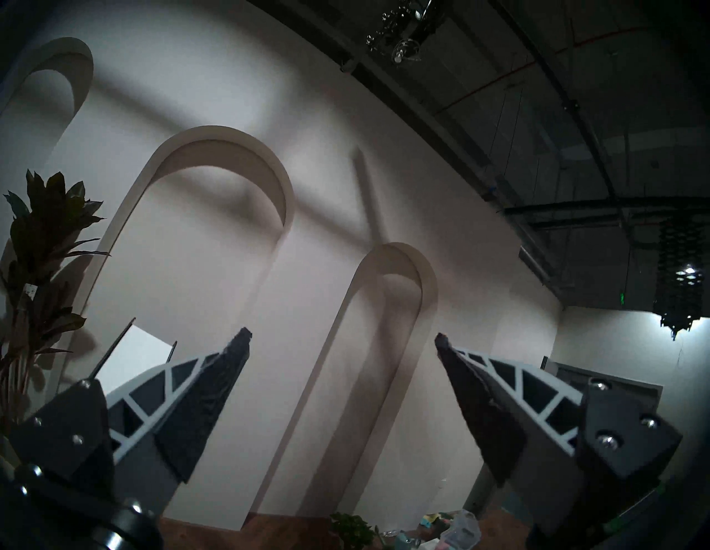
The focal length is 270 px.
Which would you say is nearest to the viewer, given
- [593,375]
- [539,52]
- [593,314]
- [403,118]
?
[539,52]

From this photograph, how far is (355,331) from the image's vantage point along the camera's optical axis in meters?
1.959

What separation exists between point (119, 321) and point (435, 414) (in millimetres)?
2287

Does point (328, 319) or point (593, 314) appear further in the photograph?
point (593, 314)

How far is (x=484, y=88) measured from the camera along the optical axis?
2.160 m

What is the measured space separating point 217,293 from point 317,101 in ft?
4.311

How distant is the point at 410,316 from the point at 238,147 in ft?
5.707

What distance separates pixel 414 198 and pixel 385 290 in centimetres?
72.4

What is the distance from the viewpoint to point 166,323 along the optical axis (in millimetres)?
1399

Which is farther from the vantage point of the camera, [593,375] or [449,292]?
[593,375]

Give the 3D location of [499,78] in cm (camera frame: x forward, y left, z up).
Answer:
(196.6, -127.8, 164.3)

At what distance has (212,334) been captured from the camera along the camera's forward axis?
151.0 cm

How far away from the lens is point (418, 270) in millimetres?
2200

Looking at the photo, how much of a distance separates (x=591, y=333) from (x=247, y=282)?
4184 millimetres

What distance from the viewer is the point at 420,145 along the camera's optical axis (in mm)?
1980

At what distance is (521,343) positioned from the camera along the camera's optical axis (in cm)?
305.2

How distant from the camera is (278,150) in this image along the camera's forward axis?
58.55 inches

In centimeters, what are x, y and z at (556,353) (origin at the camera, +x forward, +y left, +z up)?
(336.6, -289.5, -111.9)

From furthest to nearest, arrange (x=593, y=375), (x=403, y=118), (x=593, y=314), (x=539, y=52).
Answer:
(x=593, y=314), (x=593, y=375), (x=403, y=118), (x=539, y=52)

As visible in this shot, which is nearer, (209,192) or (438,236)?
(209,192)

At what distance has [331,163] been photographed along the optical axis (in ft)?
5.381

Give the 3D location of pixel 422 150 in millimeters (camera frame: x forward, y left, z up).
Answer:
(1992, -571, 939)

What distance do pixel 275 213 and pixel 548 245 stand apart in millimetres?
3714
